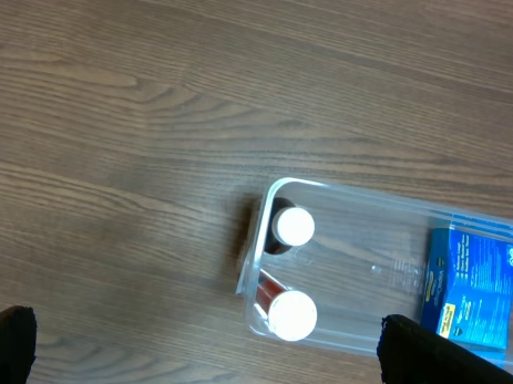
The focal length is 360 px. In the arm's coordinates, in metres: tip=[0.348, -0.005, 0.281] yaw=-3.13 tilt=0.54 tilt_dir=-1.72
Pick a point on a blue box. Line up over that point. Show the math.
Blue box: at (467, 305)
Where the gripper would land: (179, 253)
Error right in the image ~ 0.291 m
Error up in the image ~ -0.052 m
Image right, in the arm's axes = (cos(yaw), sin(yaw)) = (cos(-3.13), sin(-3.13)) = (-1.000, -0.012)
Image up, in the arm's axes = (-sin(yaw), cos(yaw)) = (0.012, -1.000)
Move = error right * image right + error up * image up = 0.291 * (-1.000, -0.012) + (-0.052) * (0.012, -1.000) = (-0.292, 0.049) m
Goal = tip + move = (0.348, -0.005) + (-0.292, 0.049) = (0.056, 0.044) m
Length of the move = sqrt((-0.292)**2 + 0.049**2) = 0.296 m
Lined up already (within 0.02 m)? 0.296 >= 0.02, so no
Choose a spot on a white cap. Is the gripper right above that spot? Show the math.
White cap: at (291, 309)
Where the gripper would land: (179, 253)
Error right in the image ~ 0.075 m
Error up in the image ~ -0.029 m
Image right, in the arm's axes = (cos(yaw), sin(yaw)) = (cos(-3.13), sin(-3.13)) = (-1.000, -0.012)
Image up, in the arm's axes = (-sin(yaw), cos(yaw)) = (0.012, -1.000)
Move = error right * image right + error up * image up = 0.075 * (-1.000, -0.012) + (-0.029) * (0.012, -1.000) = (-0.075, 0.028) m
Goal = tip + move = (0.348, -0.005) + (-0.075, 0.028) = (0.273, 0.023) m
Length of the move = sqrt((-0.075)**2 + 0.028**2) = 0.080 m
Lined up (within 0.02 m)? 0.080 >= 0.02, so no
